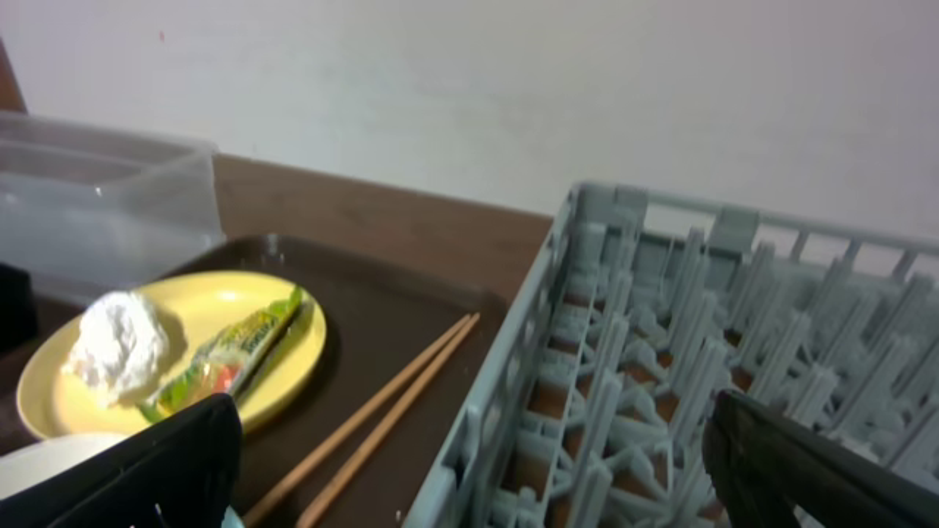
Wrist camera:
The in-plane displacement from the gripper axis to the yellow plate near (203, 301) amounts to 222 mm left and 125 mm down.
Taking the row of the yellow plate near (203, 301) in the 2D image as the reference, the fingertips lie below it.
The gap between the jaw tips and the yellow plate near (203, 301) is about 375 mm.
